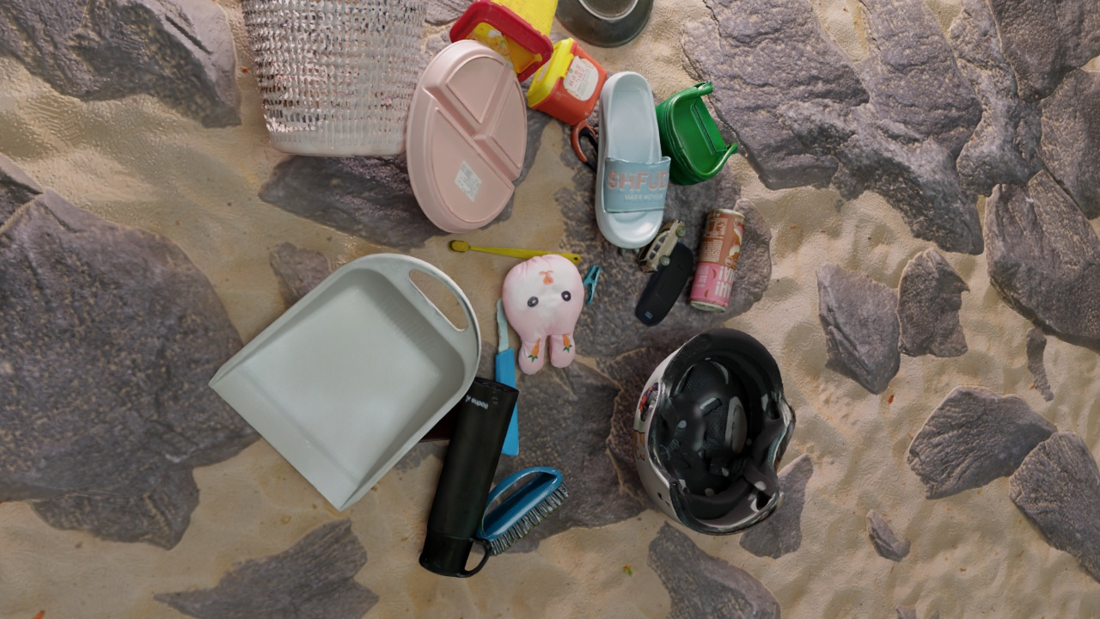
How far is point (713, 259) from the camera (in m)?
1.141
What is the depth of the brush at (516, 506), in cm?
104.1
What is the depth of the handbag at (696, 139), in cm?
114.2
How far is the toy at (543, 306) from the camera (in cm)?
105.8
